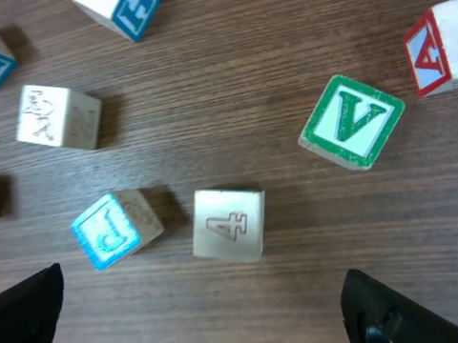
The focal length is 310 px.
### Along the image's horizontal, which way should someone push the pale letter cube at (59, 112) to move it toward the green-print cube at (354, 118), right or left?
right

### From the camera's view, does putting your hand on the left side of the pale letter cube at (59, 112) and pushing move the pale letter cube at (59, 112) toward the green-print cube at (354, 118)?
yes

